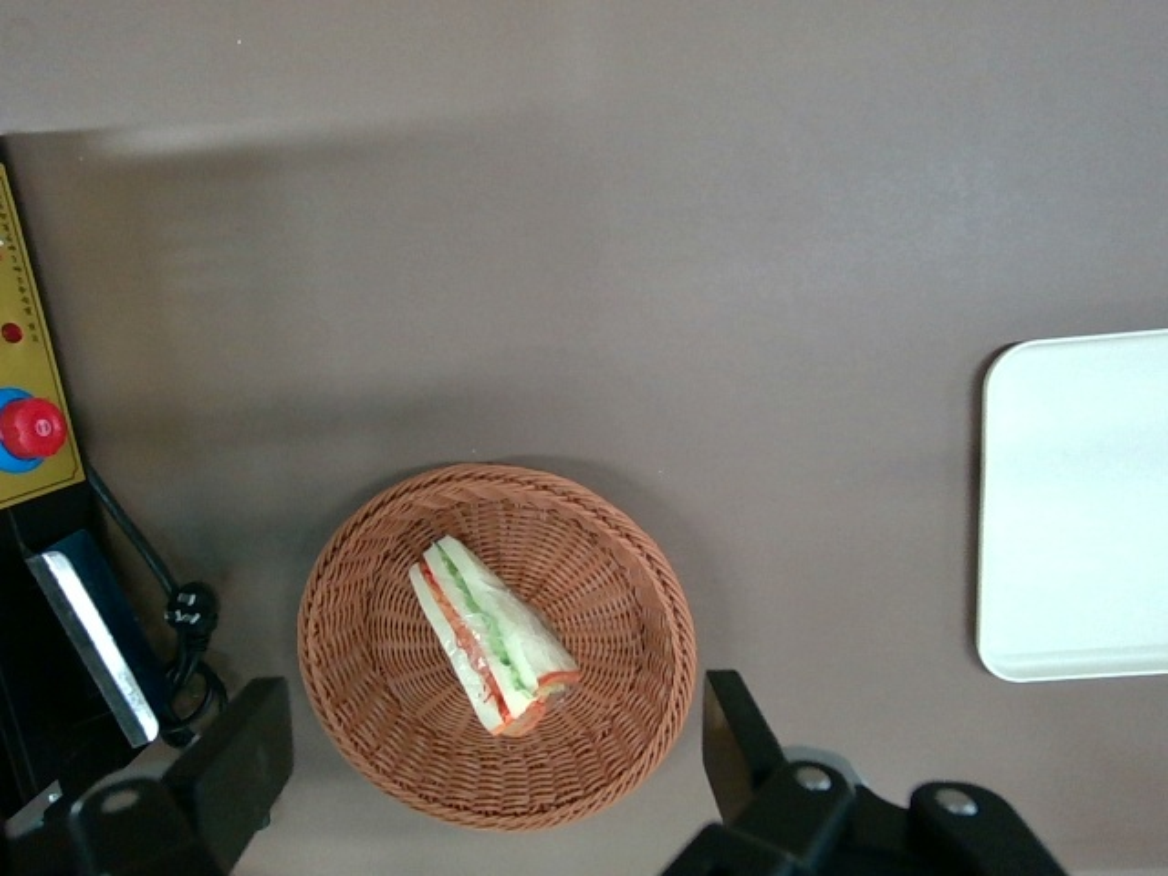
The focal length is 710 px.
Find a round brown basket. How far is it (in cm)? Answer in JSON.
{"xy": [630, 714], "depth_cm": 55.9}
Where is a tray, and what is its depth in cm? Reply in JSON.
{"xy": [1077, 513], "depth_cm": 52.9}
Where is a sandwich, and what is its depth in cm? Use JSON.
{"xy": [490, 632], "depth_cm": 47.6}
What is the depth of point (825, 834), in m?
0.093
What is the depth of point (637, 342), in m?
0.521
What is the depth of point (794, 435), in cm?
52.9
